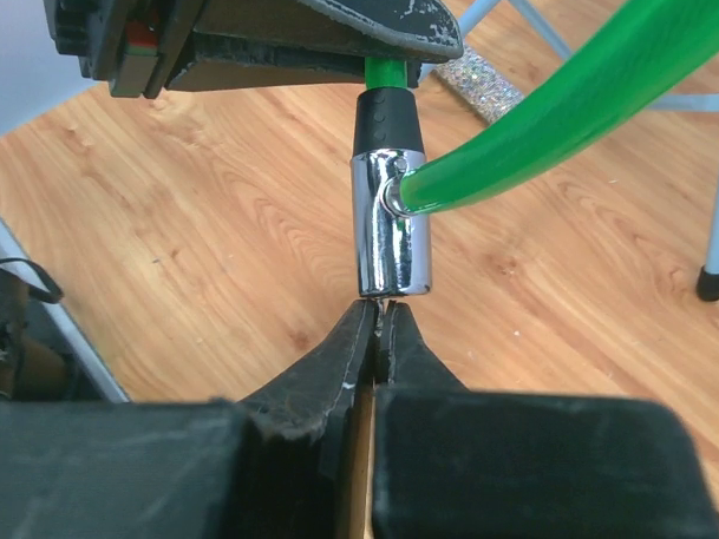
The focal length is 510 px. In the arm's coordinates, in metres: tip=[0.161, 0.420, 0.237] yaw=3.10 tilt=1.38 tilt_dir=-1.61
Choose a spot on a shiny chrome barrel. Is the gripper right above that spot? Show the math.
Shiny chrome barrel: pixel (392, 221)
Spot straight below the gripper: (373, 314)
Gap right in the image ≈ 0.006 m
Gap up in the image ≈ 0.011 m
Image right, in the arm's axes = (cos(yaw), sin(yaw)) = (cos(3.10), sin(3.10)) = (-0.999, 0.042)
Image up, in the arm's axes = (-sin(yaw), cos(yaw)) = (-0.042, -0.999)
Move = gap right · image right + gap up · image up = 0.006 · (-0.999, 0.042) + 0.011 · (-0.042, -0.999) = (-0.006, -0.011) m
New position = tip + move = (0.161, 0.420) + (-0.006, -0.011) = (0.155, 0.409) m
Length of the move = √((-0.006)² + (-0.011)²) = 0.013 m
Lined up (within 0.02 m)? 0.013 < 0.02, so yes
